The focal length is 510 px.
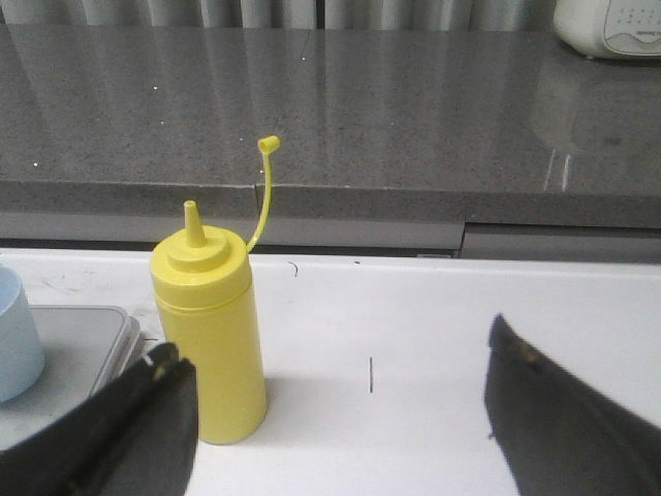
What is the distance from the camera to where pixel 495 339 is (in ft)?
0.359

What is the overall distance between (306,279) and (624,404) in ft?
1.013

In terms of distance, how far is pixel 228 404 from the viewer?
0.365 metres

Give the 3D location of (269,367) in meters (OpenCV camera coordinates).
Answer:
(-0.052, 0.116, 0.453)

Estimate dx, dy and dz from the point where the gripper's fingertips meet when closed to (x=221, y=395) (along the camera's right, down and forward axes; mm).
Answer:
(-77, 79, 241)

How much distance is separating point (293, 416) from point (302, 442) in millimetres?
24

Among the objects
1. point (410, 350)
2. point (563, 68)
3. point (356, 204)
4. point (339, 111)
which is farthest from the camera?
point (563, 68)

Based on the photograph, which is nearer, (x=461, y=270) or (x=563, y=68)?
(x=461, y=270)

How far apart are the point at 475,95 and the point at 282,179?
0.355 m

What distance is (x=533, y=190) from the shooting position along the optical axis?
0.515 metres

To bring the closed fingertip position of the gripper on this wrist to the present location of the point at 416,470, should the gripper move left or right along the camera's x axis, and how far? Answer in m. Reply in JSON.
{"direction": "right", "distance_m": 0.062}

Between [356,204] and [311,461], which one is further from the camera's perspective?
[356,204]

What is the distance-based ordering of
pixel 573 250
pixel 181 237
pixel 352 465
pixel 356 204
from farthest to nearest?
pixel 573 250, pixel 356 204, pixel 352 465, pixel 181 237

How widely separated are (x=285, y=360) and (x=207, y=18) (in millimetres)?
830

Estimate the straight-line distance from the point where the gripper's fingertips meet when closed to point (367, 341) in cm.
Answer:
36.8

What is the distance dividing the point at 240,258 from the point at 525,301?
0.330 meters

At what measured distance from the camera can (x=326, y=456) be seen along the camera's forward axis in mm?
384

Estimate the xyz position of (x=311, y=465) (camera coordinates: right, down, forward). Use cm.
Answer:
(-1.2, 16.9, 37.8)

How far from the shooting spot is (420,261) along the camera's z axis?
1.872ft

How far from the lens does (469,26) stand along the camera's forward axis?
3.410ft

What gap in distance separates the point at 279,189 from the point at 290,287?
10.4cm

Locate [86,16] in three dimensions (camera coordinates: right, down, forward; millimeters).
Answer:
(-503, -460, 1072)

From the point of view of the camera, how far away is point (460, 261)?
1.873 feet

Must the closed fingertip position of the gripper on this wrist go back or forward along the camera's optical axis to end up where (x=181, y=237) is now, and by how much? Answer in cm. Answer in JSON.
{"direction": "forward", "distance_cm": 20.4}

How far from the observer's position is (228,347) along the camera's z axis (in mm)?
334

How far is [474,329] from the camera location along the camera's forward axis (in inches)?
19.24
